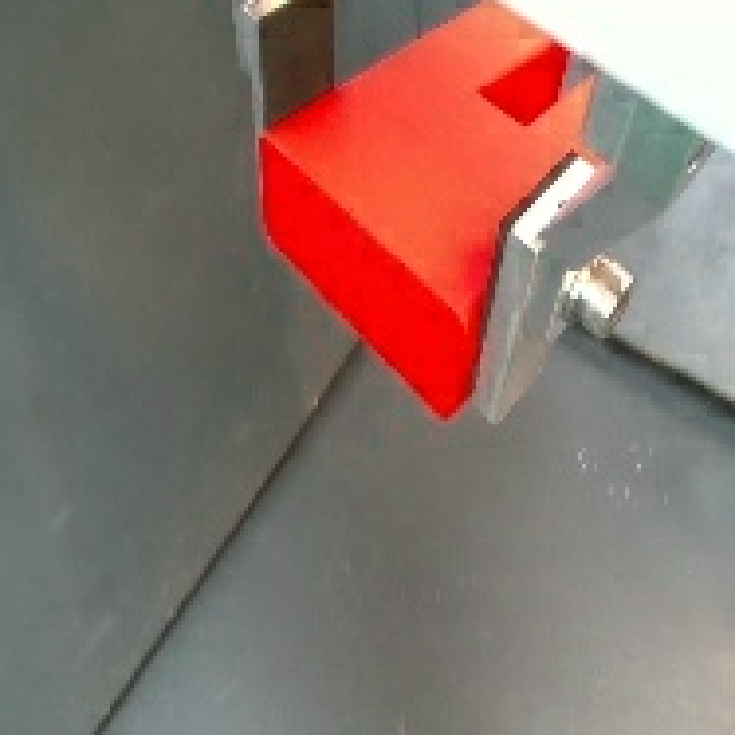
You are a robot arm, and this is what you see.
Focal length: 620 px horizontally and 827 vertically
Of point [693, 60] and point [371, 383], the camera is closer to point [693, 60].
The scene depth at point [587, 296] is 11 cm.
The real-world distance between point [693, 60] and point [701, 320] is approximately 25 cm.
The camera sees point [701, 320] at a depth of 29 cm.
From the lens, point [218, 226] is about 25 cm away.
